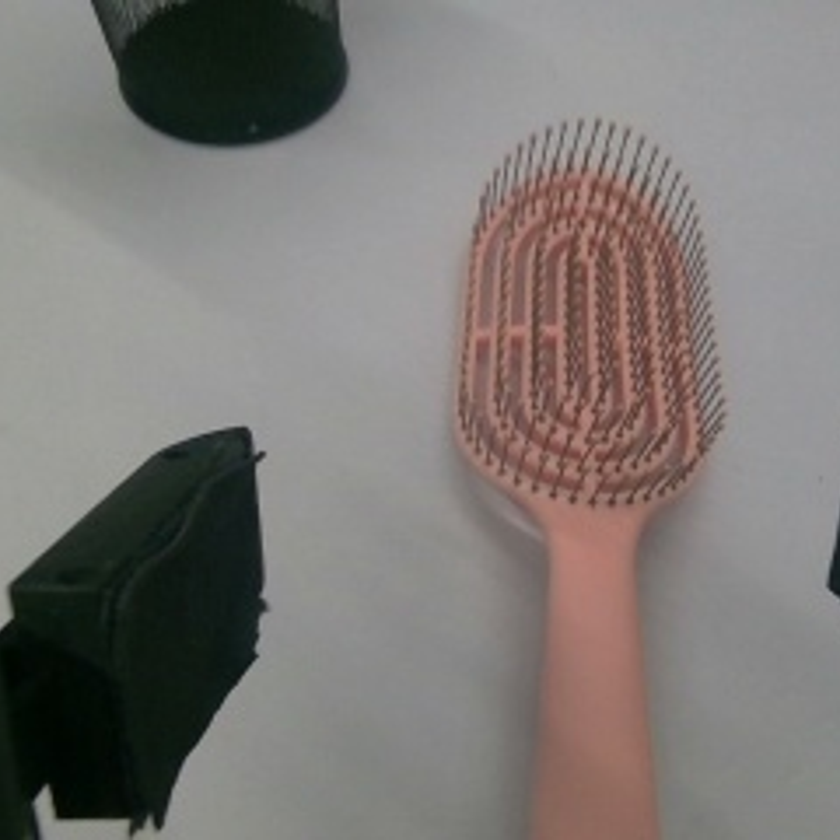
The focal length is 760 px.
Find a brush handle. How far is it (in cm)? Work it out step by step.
Pixel: (593, 747)
Edges: (544, 682), (642, 682)
Size in the image = 642 - 544 = 98 px
Physical size ≈ 2.1 cm
Depth = focal length * physical size / size in the image = 760 * 2.1 / 98 = 16.3 cm
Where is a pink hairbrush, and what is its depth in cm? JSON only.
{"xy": [589, 425], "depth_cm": 20.4}
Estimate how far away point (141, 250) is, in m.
0.243
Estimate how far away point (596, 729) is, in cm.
15.7
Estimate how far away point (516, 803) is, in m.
0.172
